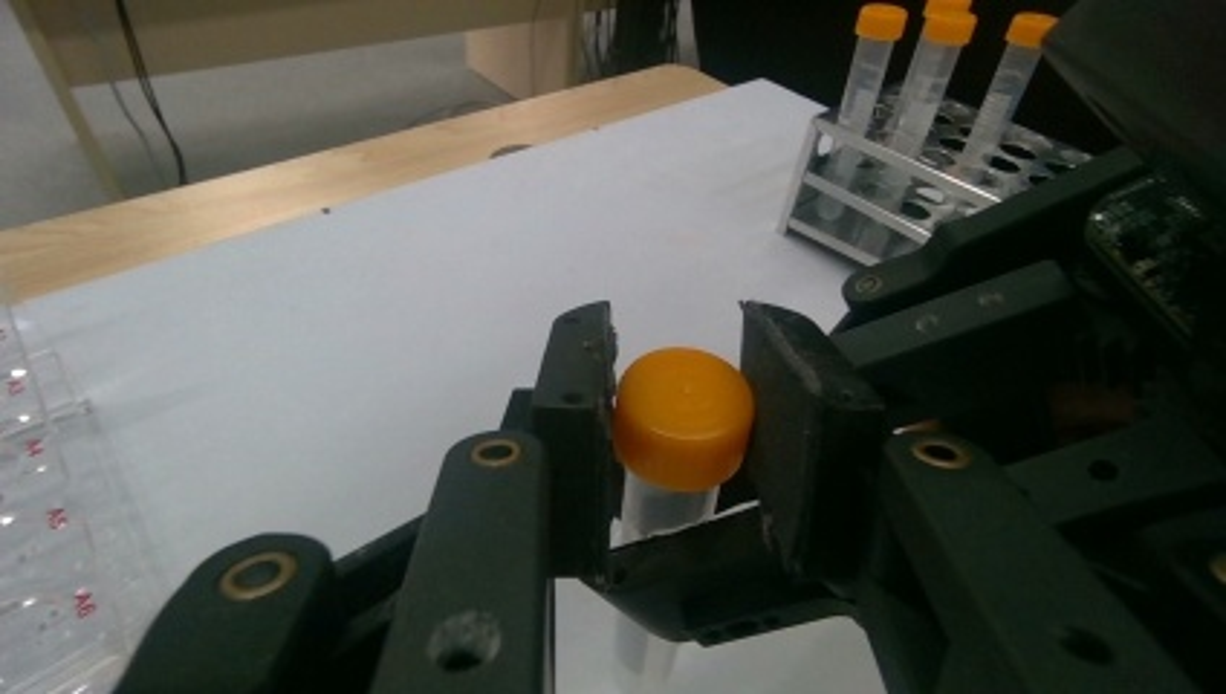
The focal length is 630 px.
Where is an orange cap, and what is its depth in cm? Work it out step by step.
Pixel: (683, 412)
Opposite edges: (668, 486), (696, 350)
Size in pixels = √((696 - 668)² + (486 - 350)²) = 139 px
Physical size ≈ 2.0 cm
Depth = focal length · physical size / size in pixels = 630 · 2.0 / 139 = 9.1 cm
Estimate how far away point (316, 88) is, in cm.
200.1
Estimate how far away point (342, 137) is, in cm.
178.7
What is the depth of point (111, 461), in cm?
22.4
